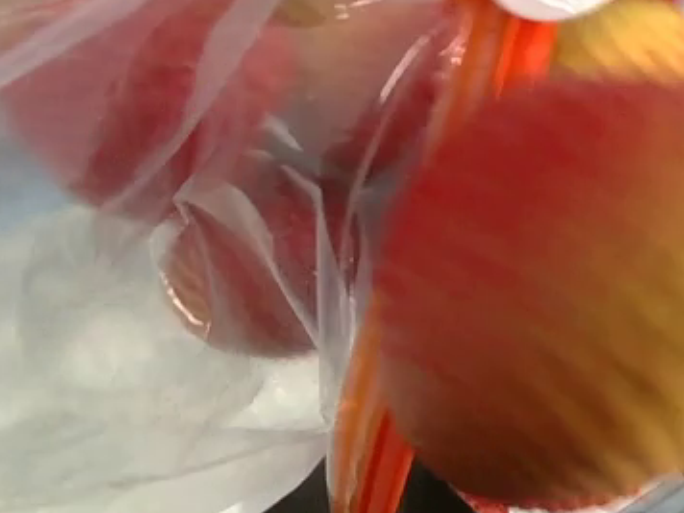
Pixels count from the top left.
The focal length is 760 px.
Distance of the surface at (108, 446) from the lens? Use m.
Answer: It's roughly 0.31 metres from the lens.
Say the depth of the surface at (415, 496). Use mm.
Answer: About 95 millimetres.
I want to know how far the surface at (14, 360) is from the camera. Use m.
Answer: Maybe 0.29 metres.
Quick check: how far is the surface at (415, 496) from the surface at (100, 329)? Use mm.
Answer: Estimated: 227 millimetres.
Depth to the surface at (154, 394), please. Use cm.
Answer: About 31 centimetres from the camera.
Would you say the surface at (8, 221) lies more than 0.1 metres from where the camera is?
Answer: Yes.
